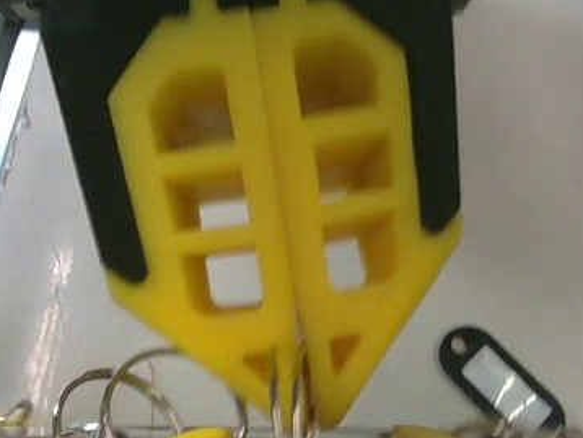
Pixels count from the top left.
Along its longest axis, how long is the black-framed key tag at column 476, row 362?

1.7 inches

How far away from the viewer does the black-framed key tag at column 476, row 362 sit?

8.5 inches

